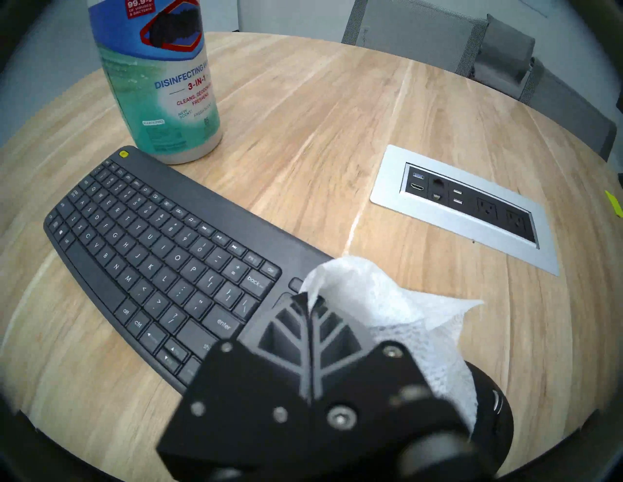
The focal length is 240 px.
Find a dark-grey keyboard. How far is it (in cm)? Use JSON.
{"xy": [180, 266], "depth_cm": 17.7}
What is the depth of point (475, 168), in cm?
31.2
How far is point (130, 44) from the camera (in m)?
0.150
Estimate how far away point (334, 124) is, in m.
0.340
